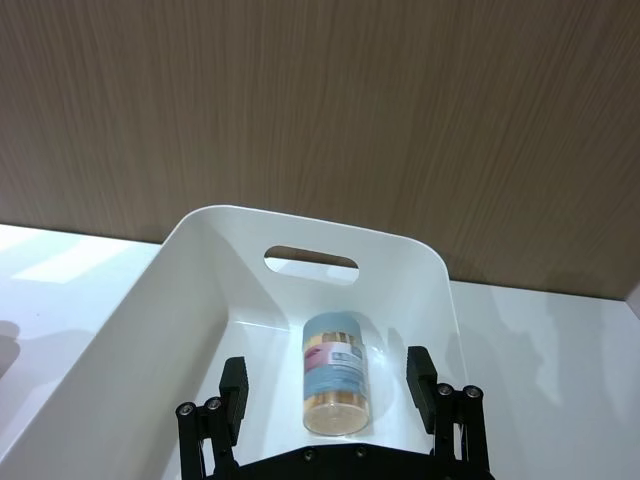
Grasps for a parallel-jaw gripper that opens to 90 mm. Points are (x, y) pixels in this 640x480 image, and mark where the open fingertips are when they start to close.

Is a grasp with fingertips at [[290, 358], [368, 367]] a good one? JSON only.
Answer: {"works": true}

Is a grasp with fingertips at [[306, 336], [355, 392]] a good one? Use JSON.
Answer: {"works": false, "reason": "too_narrow"}

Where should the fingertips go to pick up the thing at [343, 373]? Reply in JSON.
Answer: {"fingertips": [[287, 375], [373, 378]]}

